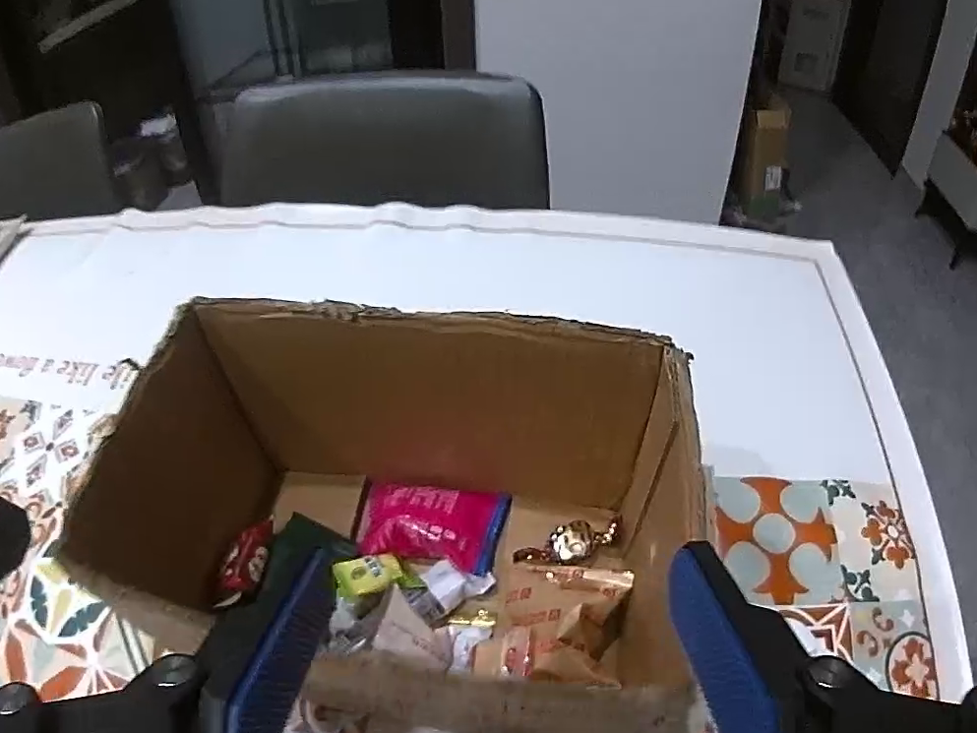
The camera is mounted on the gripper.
Prompt: How far away does the cardboard box @ (259,406) sit from the point where this was shot? Roughly is fine. Say it as you would aloud.
Response: thirty-two centimetres

Prompt: Length of the snack @ (418,522) (longest side)? Roughly is fine. Say it as you would aloud.
Response: eight centimetres

Prompt: Straight-line distance, the cardboard box @ (259,406) to the snack @ (418,522)? Roughly is fine. Say it as you would aloud.
Response: eleven centimetres

